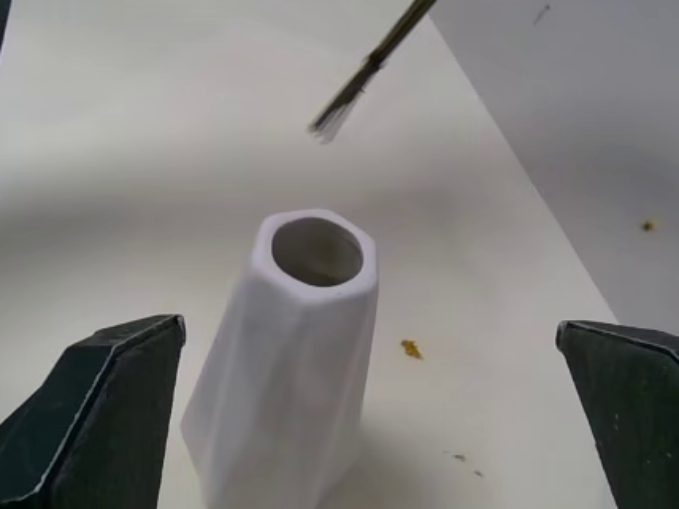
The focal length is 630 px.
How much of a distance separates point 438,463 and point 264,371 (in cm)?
14.9

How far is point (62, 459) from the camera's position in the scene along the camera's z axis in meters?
0.059

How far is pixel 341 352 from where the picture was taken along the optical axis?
0.209m

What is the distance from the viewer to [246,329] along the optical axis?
0.207m

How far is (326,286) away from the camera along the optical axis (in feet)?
0.731

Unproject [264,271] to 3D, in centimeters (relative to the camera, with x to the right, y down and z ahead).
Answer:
(-2.3, 0.5, 19.3)

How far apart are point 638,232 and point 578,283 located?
95 millimetres

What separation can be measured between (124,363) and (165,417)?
0.022 meters

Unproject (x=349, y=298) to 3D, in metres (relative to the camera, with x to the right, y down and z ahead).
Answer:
(0.003, 0.014, 0.194)

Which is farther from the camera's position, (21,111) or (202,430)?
(21,111)

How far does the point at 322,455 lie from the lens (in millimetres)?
246

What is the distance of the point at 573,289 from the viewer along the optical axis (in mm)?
435

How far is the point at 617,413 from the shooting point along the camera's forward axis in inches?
3.42

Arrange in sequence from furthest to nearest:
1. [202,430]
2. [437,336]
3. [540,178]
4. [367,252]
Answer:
[540,178] → [437,336] → [202,430] → [367,252]

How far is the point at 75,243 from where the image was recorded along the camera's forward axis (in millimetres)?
363

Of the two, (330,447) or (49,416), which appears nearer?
(49,416)

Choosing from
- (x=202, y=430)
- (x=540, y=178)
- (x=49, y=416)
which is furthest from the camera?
(x=540, y=178)

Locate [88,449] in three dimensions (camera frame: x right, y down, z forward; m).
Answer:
(-0.026, 0.020, 0.063)

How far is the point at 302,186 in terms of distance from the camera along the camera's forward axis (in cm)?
43.5

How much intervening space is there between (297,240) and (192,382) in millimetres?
141

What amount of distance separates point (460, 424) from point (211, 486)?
0.469 ft

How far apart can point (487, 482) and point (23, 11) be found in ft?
1.639

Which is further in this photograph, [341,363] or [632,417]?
[341,363]
